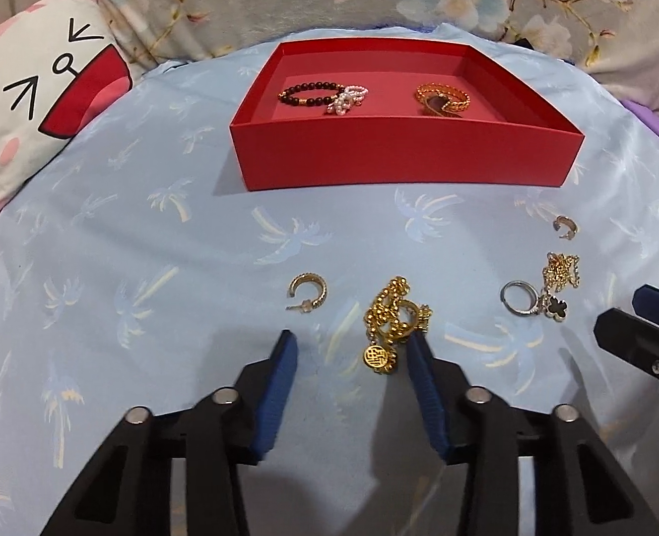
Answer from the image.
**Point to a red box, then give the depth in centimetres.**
<400, 158>, 18 cm

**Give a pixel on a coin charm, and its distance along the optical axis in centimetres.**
<377, 358>, 12 cm

